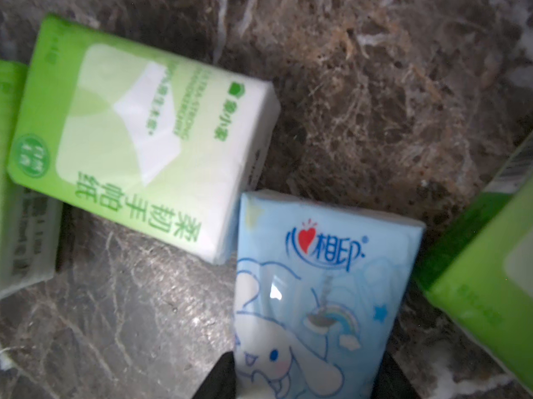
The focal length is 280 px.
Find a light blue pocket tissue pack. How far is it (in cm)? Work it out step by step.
Position in the image: (321, 290)
Opposite edges: (233, 314), (386, 343)
Span in the image = sqrt((386 - 233)^2 + (343 - 314)^2) = 156 px
Real span: about 4.2 cm
Distance = focal length * real span / span in the image = 280 * 4.2 / 156 = 7.5 cm
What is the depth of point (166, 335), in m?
0.115
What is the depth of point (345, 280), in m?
0.075
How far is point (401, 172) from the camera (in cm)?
10.3
